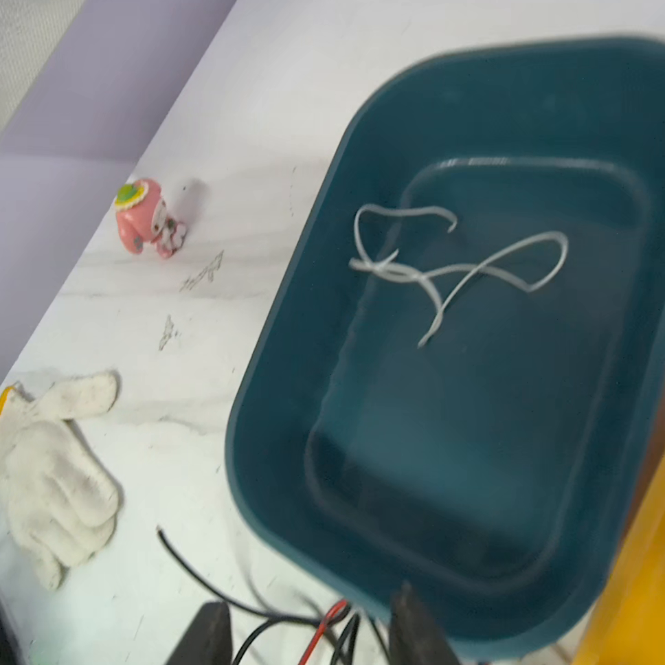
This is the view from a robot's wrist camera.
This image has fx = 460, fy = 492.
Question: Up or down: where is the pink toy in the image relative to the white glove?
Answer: up

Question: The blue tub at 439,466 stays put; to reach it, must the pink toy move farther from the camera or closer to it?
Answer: closer

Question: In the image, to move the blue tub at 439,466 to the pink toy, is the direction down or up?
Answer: up

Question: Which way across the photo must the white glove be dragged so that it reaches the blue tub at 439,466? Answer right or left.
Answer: right

